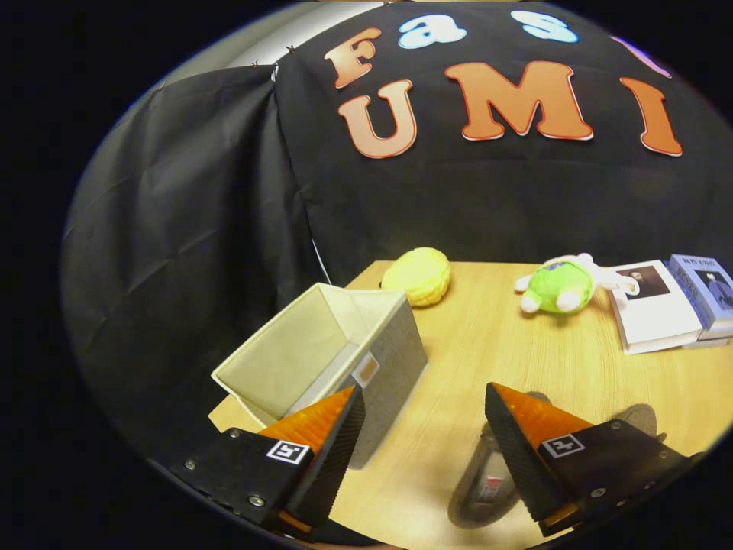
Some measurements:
Taking depth into account, the spot at pixel x=553, y=212 and the round wooden table at pixel x=507, y=367 are 481 millimeters apart.
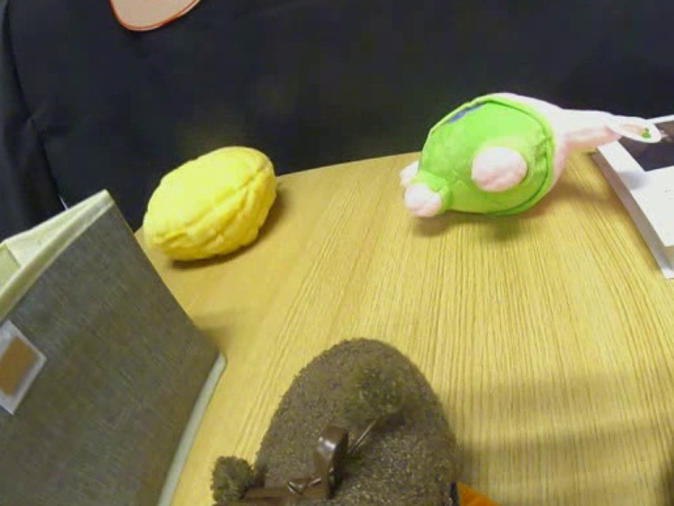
Taking depth into account, the bumpy yellow bread-shaped toy at pixel x=210, y=205 and the spot at pixel x=593, y=321 are 380 millimeters apart.
